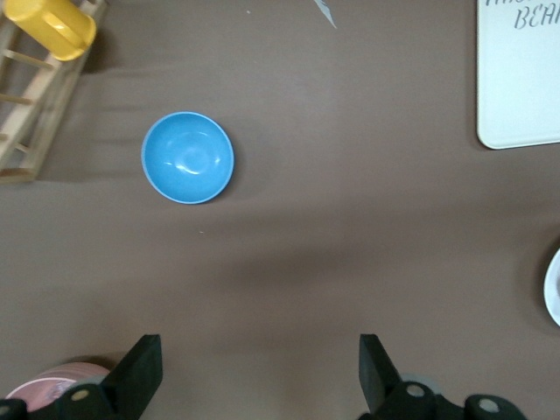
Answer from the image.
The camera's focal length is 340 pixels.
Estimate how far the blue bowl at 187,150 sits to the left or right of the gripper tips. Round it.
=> Probably 14 cm left.
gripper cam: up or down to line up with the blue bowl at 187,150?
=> It has to go up to point at the blue bowl at 187,150.
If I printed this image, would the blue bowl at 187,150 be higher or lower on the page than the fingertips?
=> The blue bowl at 187,150 is higher in the image.
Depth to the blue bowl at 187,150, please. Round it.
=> Estimated at 54 cm.
